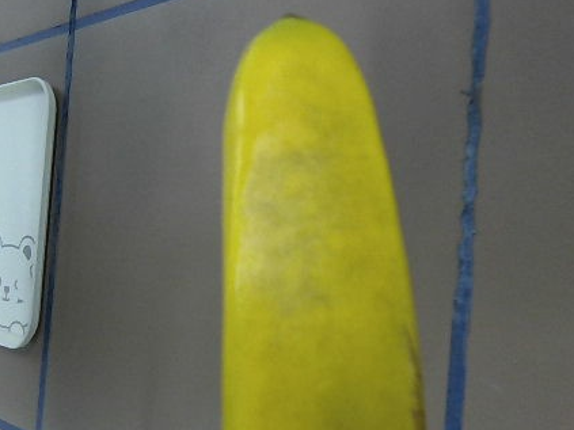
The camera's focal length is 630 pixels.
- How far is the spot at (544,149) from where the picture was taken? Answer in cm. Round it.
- 32cm
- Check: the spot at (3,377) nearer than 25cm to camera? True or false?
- False
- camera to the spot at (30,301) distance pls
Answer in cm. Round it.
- 59cm
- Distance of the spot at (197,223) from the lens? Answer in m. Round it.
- 0.47m
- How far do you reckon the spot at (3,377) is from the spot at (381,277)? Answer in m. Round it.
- 0.61m
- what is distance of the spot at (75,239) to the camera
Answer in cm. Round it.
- 57cm
